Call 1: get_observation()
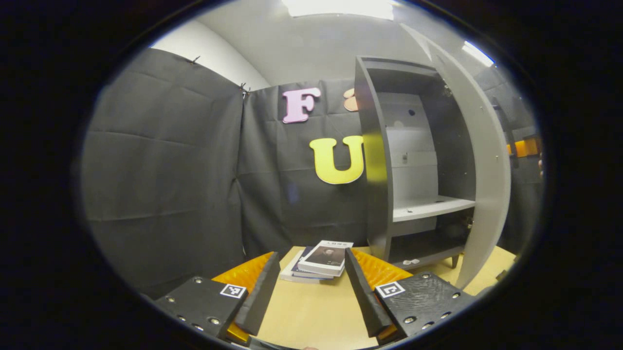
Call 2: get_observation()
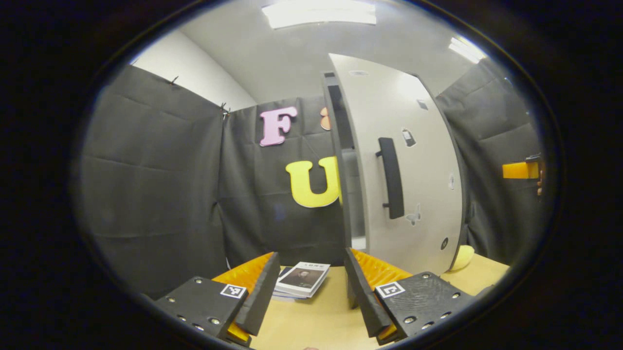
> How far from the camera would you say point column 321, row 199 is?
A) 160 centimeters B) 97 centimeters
B)
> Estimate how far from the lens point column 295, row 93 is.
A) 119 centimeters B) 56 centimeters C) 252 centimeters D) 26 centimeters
C)
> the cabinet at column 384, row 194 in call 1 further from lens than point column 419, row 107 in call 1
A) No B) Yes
A)
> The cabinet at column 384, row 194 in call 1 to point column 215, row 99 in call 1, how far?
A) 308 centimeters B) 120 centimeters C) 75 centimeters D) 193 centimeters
B)
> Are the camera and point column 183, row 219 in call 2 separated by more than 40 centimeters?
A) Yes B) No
A)
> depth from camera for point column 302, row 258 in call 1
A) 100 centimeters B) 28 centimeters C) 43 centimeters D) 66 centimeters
D)
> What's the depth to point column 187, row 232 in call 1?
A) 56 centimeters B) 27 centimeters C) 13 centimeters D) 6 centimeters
A)
